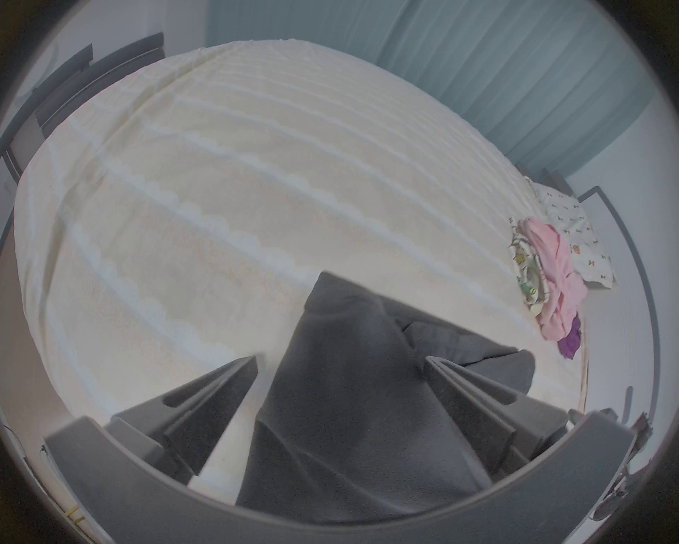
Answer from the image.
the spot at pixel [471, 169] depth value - 34 cm.
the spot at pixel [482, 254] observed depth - 22 cm.
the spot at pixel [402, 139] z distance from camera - 27 cm.
